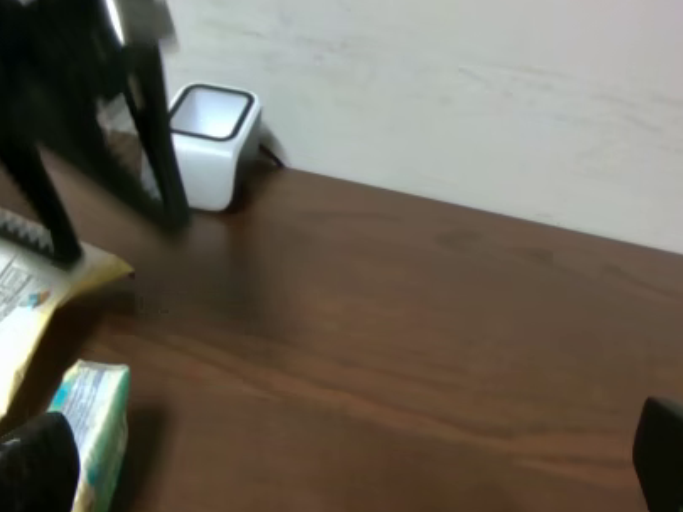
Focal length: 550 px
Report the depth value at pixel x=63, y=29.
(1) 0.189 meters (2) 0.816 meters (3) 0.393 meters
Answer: (1) 0.189 meters
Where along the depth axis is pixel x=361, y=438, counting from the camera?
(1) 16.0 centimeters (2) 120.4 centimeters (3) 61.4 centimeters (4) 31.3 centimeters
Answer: (4) 31.3 centimeters
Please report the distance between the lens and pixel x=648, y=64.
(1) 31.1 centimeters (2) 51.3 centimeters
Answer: (2) 51.3 centimeters
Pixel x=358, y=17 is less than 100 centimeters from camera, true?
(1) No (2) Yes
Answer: (2) Yes
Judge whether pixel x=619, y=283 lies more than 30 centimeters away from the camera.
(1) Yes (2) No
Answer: (1) Yes
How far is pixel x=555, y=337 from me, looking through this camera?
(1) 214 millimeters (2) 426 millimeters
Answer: (2) 426 millimeters
